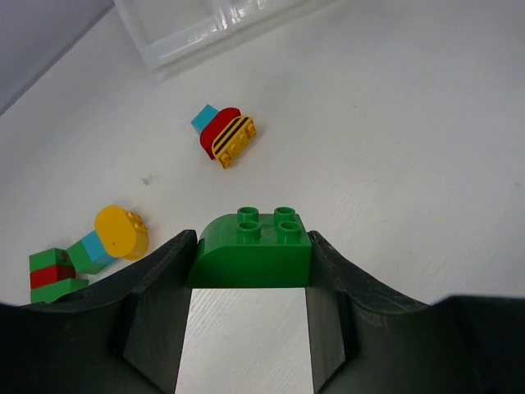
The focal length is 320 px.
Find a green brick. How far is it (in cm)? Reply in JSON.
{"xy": [50, 293], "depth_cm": 33.8}
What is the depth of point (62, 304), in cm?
6.5
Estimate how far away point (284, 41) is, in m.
0.436
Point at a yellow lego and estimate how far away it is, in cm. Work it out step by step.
Position in the image: (120, 230)
Edge pixels: (103, 243), (142, 222)
Size in pixels = √((142 - 103)² + (243 - 222)²) = 44 px
True size ≈ 4.6 cm
Depth = focal length · true size / size in pixels = 320 · 4.6 / 44 = 33.5 cm
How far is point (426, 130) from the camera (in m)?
0.373
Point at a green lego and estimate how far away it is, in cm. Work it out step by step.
Position in the image: (248, 249)
Edge pixels: (198, 247), (311, 247)
Size in pixels = 311 - 198 = 113 px
True size ≈ 4.4 cm
Depth = focal length · true size / size in pixels = 320 · 4.4 / 113 = 12.5 cm
